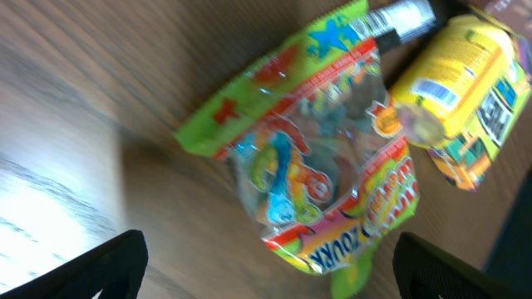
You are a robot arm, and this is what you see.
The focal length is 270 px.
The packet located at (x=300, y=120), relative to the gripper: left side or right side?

Right.

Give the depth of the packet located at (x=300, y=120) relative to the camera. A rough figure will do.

About 17 cm.

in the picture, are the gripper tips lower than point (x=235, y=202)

Yes.

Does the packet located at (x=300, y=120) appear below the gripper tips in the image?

No.

